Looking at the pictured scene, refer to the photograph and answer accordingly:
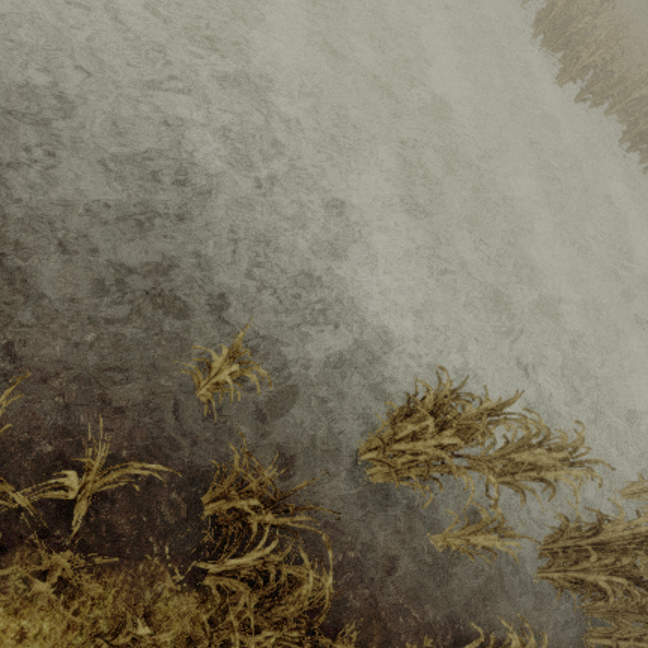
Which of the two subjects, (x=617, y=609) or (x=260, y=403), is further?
(x=617, y=609)

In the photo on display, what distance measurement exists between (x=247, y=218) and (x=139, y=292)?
2068mm

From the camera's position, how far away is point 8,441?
418cm

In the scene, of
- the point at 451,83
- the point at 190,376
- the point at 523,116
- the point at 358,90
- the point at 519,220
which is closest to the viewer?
the point at 190,376

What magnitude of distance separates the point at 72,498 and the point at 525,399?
277 inches

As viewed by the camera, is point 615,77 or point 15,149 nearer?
point 15,149

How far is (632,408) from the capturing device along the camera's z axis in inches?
396

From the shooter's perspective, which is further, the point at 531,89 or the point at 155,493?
the point at 531,89

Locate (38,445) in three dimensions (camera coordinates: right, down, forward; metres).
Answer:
(-2.62, 1.11, 4.29)

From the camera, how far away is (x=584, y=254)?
1198 centimetres

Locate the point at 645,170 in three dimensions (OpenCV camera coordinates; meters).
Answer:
(10.82, -5.21, 16.78)

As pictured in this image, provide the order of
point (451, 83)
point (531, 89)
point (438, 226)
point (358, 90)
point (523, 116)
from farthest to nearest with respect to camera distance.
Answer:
point (531, 89)
point (523, 116)
point (451, 83)
point (358, 90)
point (438, 226)

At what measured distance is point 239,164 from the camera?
721cm

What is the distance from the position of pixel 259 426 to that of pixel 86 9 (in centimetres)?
666

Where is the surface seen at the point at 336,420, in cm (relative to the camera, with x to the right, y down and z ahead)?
(13, 121, 616)

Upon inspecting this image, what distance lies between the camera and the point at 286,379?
6.02 metres

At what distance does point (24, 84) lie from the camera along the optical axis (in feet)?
19.0

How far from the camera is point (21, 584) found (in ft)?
12.6

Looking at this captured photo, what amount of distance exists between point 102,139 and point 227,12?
4.44 meters

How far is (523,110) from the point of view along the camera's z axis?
13927 millimetres

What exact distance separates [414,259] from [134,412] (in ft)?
17.9

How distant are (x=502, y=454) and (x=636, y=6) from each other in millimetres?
29523

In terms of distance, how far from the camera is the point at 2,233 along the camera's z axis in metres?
4.90
